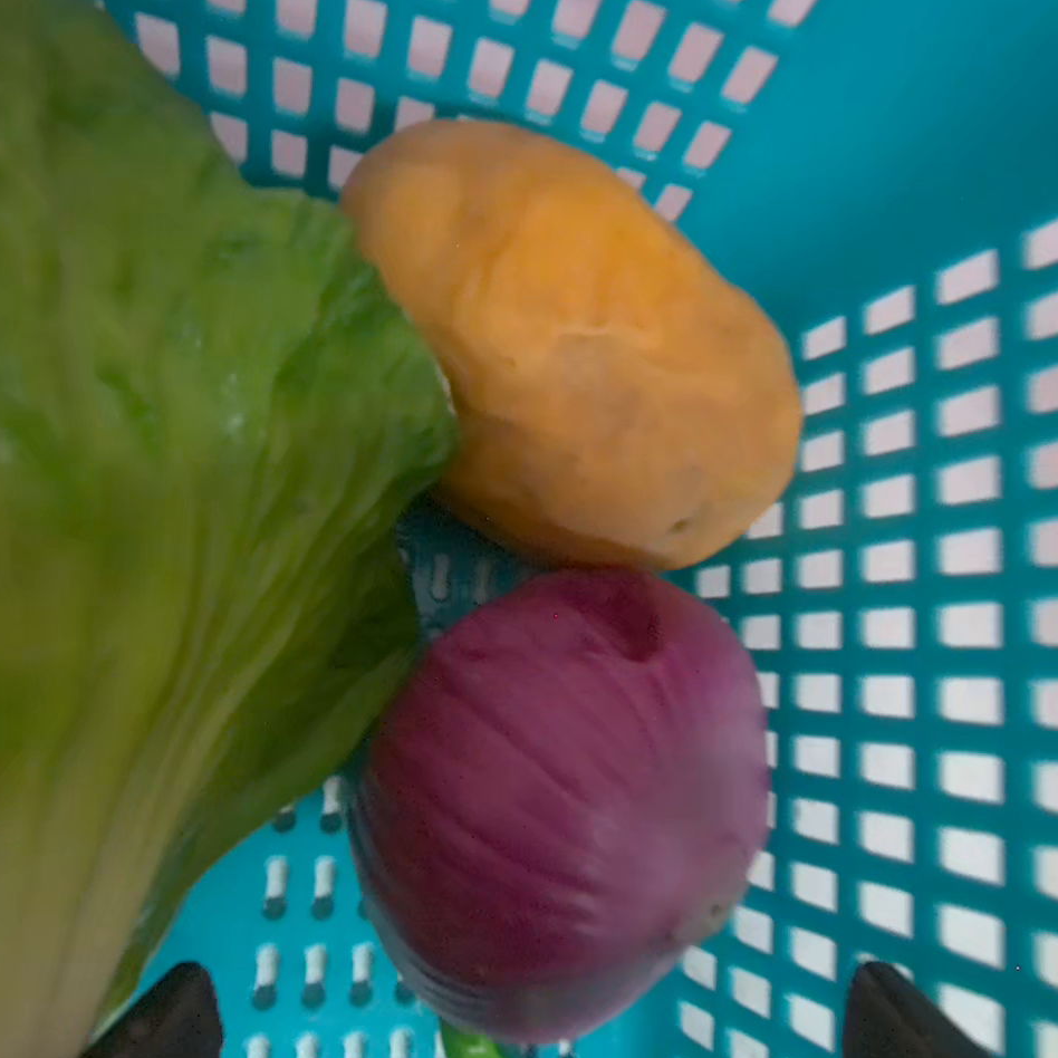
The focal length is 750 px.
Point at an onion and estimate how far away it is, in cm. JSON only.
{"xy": [563, 789], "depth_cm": 9.9}
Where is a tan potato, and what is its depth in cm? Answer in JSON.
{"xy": [615, 362], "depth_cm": 11.3}
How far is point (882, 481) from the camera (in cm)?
13.0
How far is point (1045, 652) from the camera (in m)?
0.105
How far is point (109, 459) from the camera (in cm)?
6.8
